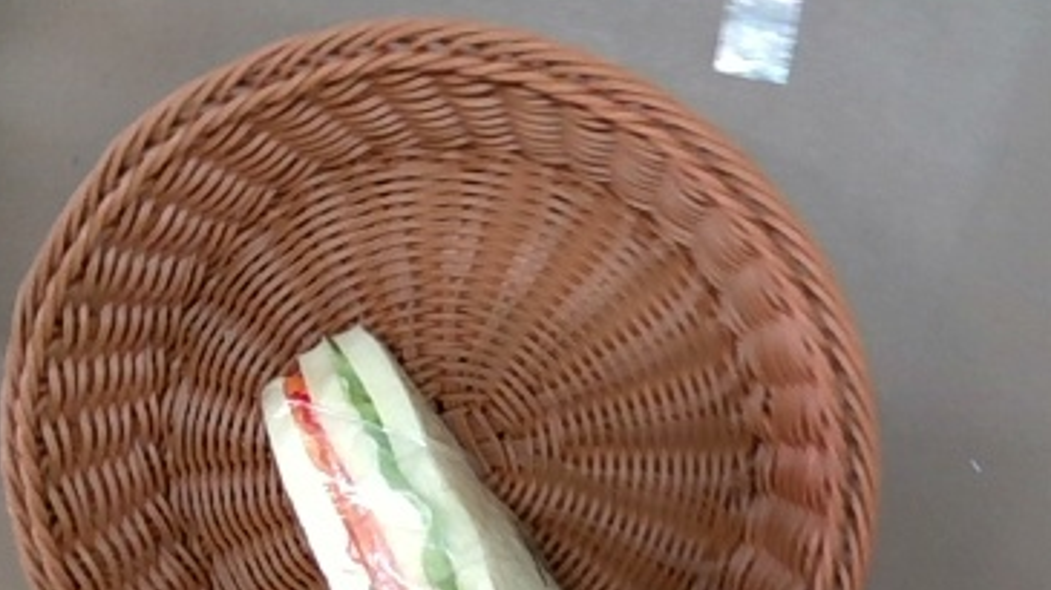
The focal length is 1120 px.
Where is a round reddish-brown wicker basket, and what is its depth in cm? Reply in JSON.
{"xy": [626, 326], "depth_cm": 39.8}
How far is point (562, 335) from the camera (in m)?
0.40
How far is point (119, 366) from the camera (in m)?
0.40
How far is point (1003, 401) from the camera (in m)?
0.41
